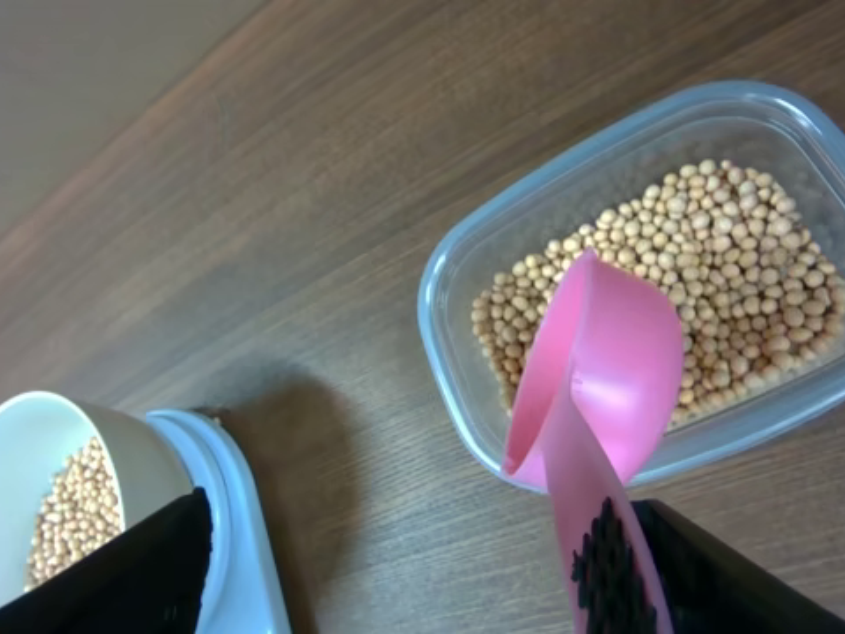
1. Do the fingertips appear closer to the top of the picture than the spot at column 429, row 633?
Yes
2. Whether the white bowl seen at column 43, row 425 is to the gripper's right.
No
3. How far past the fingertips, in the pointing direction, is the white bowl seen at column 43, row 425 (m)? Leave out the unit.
0.204
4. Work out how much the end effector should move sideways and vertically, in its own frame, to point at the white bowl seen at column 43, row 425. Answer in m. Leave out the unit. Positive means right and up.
(-0.225, -0.126)
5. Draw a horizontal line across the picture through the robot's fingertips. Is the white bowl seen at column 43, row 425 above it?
Yes
